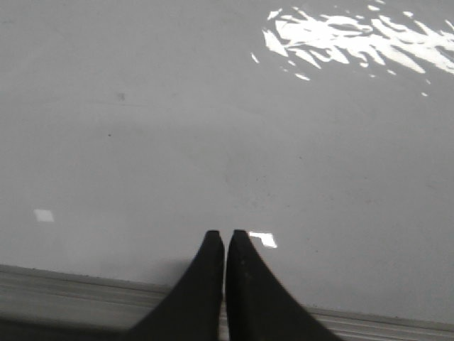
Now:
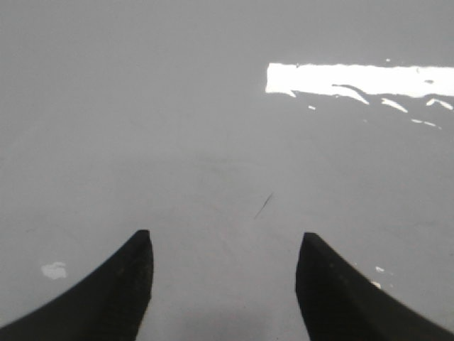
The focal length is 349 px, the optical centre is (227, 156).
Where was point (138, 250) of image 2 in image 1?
on the gripper
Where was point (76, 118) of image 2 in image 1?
out of view
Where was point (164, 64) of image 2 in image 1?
out of view
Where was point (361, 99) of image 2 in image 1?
out of view
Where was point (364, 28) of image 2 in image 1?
out of view
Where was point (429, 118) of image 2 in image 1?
out of view
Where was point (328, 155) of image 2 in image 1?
out of view
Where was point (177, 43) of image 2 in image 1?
out of view
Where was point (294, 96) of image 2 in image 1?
out of view
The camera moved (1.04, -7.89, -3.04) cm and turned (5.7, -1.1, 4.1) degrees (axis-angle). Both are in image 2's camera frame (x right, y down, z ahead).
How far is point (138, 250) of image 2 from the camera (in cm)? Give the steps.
Same point in image 1: it moves with the camera, so can't triangulate
Depth by eye ≈ 9.6 cm
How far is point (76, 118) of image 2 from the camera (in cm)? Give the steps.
Same point in image 1: out of view, so can't triangulate
Depth by eye ≈ 20.2 cm
